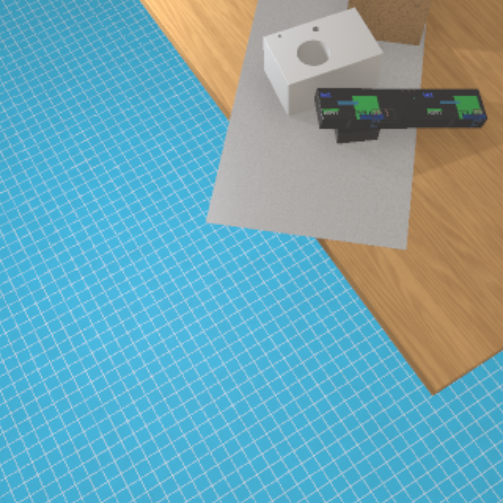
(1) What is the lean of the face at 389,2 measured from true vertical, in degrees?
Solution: 0
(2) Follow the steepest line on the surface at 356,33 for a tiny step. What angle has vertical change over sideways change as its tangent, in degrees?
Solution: 0
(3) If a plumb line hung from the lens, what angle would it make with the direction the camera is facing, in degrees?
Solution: 27
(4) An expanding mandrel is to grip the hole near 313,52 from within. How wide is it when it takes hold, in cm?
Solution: 5.0
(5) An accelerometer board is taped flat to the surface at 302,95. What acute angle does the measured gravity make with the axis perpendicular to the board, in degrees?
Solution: 90
